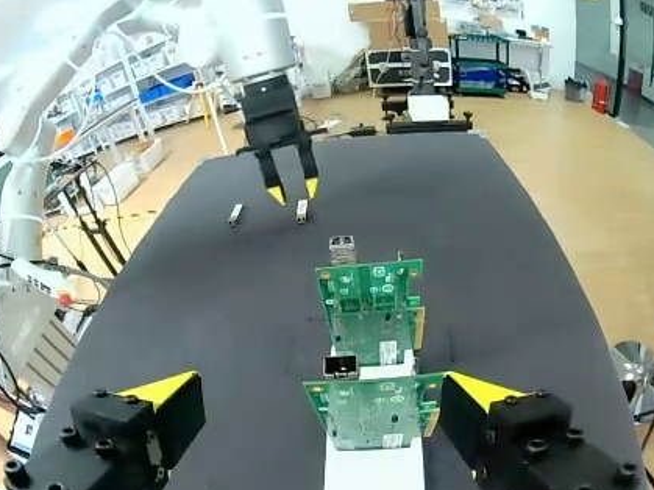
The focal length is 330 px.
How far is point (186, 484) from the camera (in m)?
0.228
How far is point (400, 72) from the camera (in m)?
2.611
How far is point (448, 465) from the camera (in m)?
0.219
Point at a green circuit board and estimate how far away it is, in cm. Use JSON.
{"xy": [373, 312], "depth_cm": 22.2}
